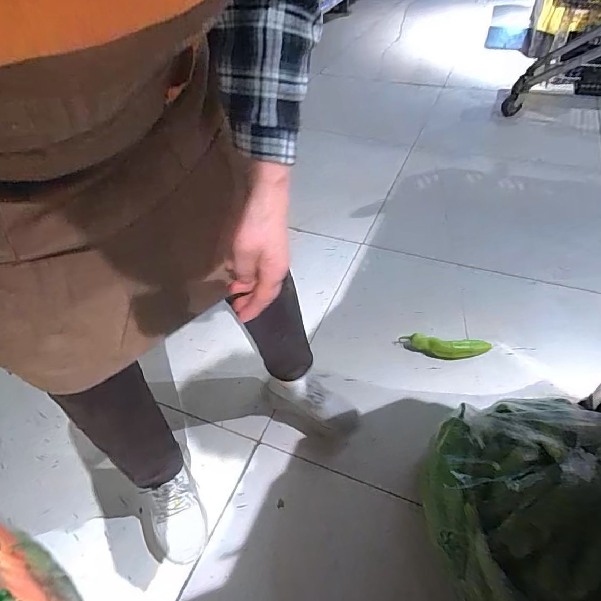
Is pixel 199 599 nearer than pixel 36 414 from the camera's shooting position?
Yes

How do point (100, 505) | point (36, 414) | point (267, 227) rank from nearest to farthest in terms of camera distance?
1. point (267, 227)
2. point (100, 505)
3. point (36, 414)

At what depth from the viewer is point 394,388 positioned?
109.1 cm

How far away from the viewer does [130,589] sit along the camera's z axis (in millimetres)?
763

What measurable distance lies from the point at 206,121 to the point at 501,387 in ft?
3.23

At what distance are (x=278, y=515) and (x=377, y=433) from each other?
295mm

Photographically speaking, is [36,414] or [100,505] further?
[36,414]

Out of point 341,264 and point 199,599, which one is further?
point 341,264

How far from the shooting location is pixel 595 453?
0.73m

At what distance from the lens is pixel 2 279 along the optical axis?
41.6 centimetres

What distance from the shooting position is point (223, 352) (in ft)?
3.80

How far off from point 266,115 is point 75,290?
288mm

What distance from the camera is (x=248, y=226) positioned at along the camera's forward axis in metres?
0.40

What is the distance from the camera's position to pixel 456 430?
820 millimetres

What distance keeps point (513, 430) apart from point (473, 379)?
28.7 cm

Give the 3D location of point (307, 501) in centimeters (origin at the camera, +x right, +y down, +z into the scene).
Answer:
(1.6, 43.7, 86.3)

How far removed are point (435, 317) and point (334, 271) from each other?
372mm

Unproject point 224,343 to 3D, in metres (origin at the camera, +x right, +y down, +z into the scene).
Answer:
(-0.222, 0.126, 1.180)

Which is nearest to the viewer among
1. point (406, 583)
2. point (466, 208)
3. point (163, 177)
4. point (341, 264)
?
point (163, 177)

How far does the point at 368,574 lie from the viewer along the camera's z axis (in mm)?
746

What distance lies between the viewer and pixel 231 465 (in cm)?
92.8

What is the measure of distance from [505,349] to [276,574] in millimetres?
854

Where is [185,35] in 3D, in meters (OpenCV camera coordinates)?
(-0.071, -0.164, 0.260)
